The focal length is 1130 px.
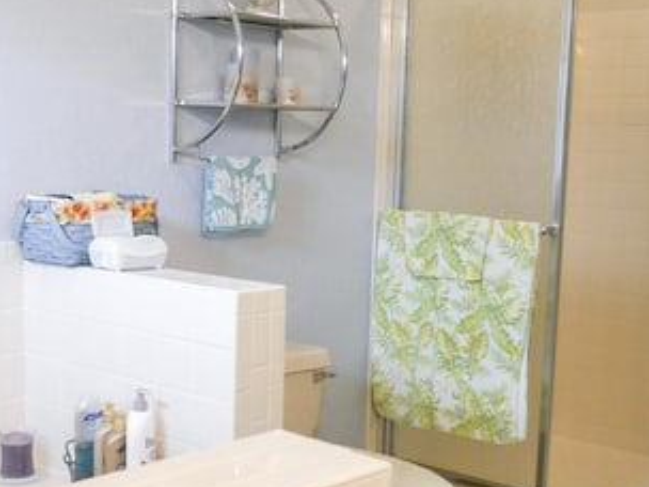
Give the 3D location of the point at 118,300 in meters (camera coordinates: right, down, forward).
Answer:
(-0.45, 0.12, 2.44)

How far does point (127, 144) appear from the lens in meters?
2.92

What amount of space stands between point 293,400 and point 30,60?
112 centimetres

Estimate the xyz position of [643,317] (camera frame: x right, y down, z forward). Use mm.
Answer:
(1123, 264, 4118)

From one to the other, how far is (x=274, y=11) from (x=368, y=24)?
1.52 feet

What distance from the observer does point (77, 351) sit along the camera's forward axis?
257 cm

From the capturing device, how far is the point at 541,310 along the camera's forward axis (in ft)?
11.8

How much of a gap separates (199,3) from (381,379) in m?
1.33

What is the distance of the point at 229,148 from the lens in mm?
3216

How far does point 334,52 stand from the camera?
352 centimetres

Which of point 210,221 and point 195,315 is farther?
point 210,221

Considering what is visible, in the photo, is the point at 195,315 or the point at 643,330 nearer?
the point at 195,315

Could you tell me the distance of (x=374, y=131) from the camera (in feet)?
12.1

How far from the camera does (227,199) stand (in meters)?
3.10

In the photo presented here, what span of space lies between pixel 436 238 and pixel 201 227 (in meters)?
0.75

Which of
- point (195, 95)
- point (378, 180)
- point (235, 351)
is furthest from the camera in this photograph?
point (378, 180)

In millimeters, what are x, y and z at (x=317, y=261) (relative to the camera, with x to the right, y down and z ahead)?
(-25, 57, 3519)

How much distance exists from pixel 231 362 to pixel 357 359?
155 cm

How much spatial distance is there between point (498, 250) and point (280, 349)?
3.85ft

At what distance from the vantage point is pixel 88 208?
8.39 ft

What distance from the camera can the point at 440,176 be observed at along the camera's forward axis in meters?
3.69

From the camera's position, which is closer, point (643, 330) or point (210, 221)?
point (210, 221)

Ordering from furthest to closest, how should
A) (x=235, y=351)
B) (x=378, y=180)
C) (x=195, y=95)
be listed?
(x=378, y=180), (x=195, y=95), (x=235, y=351)
